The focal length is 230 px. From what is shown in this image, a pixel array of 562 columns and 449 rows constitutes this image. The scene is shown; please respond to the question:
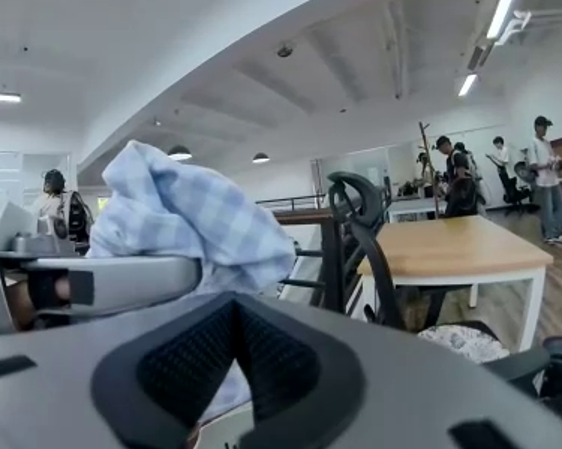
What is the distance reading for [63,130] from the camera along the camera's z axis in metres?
2.760

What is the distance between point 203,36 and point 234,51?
36.5 cm

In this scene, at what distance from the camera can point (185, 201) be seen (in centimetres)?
13.9

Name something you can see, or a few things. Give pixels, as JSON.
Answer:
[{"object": "cloth", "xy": [185, 216]}]

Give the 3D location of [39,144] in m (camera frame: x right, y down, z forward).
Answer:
(-4.078, -1.214, 2.386)

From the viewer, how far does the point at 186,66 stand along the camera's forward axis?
139.2 cm

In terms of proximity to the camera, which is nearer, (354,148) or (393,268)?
(393,268)

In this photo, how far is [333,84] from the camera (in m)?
4.404

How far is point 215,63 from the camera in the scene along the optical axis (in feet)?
4.358

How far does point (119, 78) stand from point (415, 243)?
3.472 meters

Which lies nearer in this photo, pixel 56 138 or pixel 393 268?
pixel 393 268

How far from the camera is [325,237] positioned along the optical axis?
117.1cm

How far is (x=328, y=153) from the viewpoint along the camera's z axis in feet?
18.835

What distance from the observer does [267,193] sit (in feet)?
20.198

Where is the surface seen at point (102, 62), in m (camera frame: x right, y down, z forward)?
(-2.643, -2.396, 2.199)

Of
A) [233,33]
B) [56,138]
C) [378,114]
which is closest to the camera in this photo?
[233,33]

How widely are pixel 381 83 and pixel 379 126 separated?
1.122 meters

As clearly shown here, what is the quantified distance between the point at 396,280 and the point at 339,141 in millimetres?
5388
